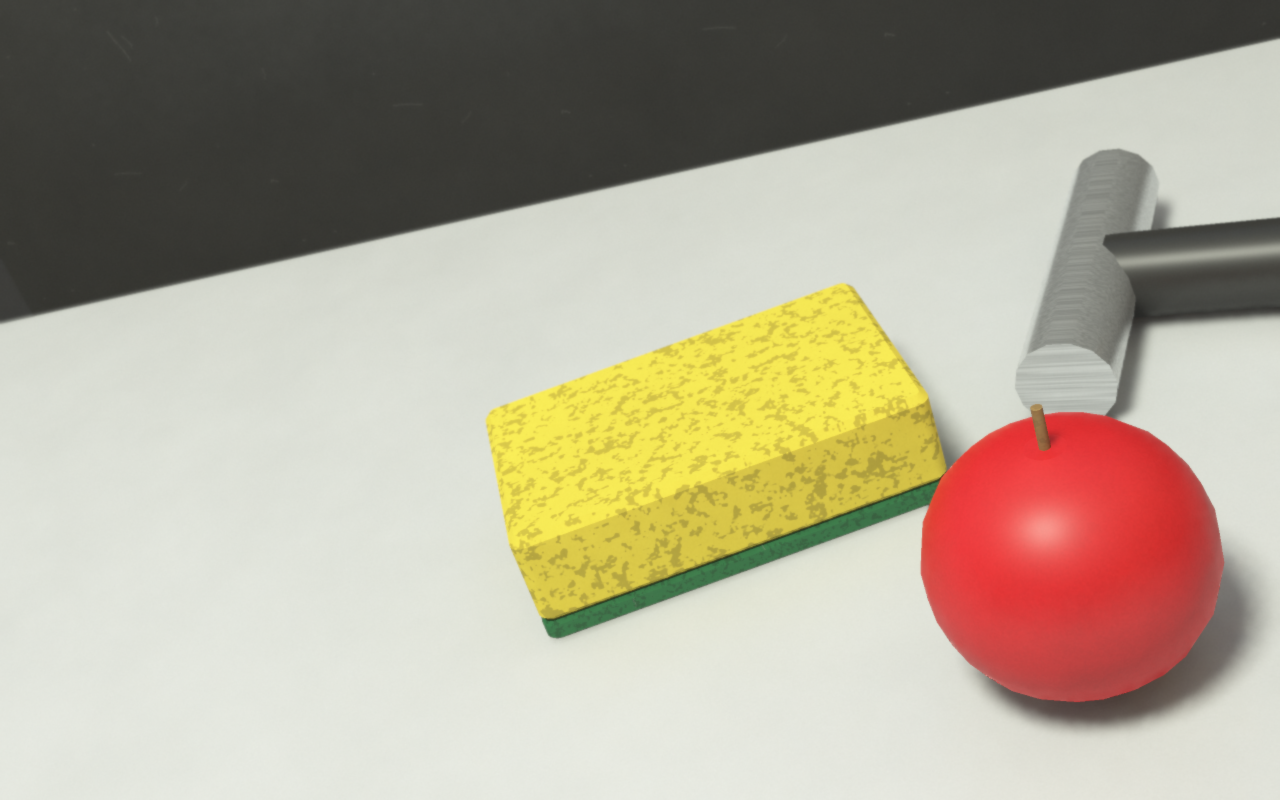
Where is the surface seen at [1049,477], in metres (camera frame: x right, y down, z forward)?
(0.083, 0.016, 0.340)

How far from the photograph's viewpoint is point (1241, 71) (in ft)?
1.956

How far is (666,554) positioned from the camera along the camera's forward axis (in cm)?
43.2

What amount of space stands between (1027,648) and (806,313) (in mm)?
159

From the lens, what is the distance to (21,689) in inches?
19.61

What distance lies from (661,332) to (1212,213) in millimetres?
180

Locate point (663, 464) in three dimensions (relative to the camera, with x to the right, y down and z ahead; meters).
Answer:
(0.006, 0.017, 0.433)

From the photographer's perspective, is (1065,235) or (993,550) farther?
(1065,235)

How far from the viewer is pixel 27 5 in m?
0.871

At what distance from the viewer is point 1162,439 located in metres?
0.434

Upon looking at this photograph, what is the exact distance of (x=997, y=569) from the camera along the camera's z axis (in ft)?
1.108

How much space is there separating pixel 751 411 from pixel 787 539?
0.115 feet

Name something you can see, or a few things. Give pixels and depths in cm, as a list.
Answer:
- sponge (711, 458): 42.8 cm

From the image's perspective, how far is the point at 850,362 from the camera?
447mm

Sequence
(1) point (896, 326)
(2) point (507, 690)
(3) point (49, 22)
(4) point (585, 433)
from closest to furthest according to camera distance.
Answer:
(2) point (507, 690) < (4) point (585, 433) < (1) point (896, 326) < (3) point (49, 22)

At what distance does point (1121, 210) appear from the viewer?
490mm

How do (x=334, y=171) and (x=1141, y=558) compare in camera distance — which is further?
(x=334, y=171)

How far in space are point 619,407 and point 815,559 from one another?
7.1 cm
